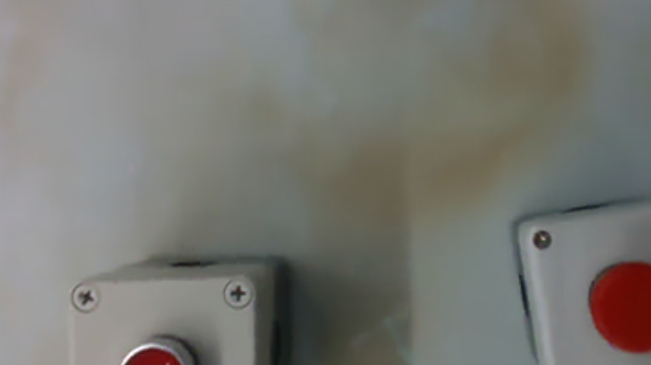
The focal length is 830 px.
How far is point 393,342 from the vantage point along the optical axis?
412 mm

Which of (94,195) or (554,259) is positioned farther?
(94,195)

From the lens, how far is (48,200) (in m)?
0.43

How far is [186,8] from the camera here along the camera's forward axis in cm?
42.3

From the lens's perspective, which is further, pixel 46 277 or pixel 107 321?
pixel 46 277

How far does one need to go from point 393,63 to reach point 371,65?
0.036 ft

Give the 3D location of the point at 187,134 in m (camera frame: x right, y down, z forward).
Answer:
(-0.068, -0.024, 0.424)

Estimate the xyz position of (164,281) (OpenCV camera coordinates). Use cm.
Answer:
(-6.4, 3.9, 34.2)

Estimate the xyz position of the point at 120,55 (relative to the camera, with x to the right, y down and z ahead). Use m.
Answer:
(-0.102, -0.063, 0.428)

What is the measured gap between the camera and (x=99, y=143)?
42.9 centimetres

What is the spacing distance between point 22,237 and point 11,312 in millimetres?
38

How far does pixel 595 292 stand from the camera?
315 mm

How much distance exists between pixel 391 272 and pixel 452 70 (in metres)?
0.10

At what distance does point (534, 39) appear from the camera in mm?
402

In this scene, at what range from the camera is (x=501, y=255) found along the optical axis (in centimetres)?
40.5

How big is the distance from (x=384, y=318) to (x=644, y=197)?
143mm

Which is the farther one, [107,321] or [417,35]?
[417,35]

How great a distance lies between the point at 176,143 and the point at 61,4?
90 mm

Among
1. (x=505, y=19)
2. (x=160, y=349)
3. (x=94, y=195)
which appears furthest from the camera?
(x=94, y=195)

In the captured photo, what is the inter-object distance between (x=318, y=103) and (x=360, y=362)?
0.13 metres

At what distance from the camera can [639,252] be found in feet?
1.08

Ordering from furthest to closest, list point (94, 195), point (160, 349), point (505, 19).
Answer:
point (94, 195) → point (505, 19) → point (160, 349)

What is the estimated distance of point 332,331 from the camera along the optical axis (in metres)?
0.42
